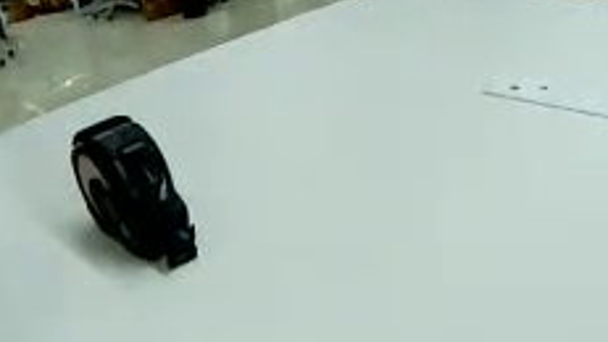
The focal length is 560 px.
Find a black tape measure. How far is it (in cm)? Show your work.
Position in the image: (122, 174)
Edges: (100, 124), (160, 259)
Apparent size = sqrt((160 - 100)^2 + (259 - 124)^2) = 148 px
Physical size ≈ 9.8 cm
Depth = focal length * physical size / apparent size = 560 * 9.8 / 148 = 37.1 cm
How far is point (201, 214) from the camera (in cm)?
41.4
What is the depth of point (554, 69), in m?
0.581
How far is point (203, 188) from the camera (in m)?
0.453
